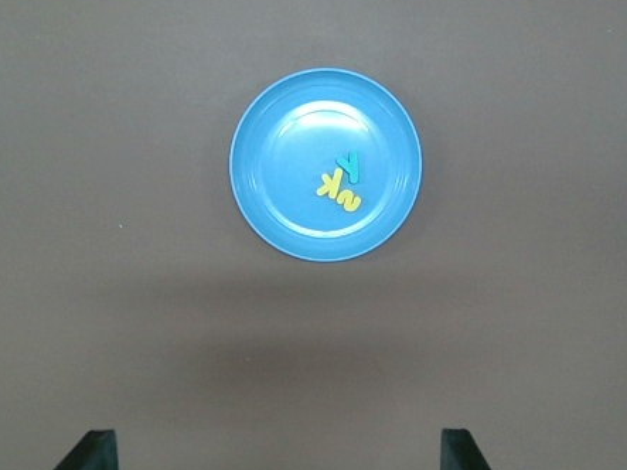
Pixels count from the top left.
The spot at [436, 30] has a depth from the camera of 56.9 centimetres.
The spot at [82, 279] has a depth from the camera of 60.3 centimetres.
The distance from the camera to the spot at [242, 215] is 59.6 centimetres.
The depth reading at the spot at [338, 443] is 64.0 centimetres.
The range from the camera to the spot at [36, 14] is 55.8 centimetres.
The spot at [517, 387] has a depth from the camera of 63.4 centimetres.
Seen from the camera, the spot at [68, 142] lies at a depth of 57.9 centimetres.
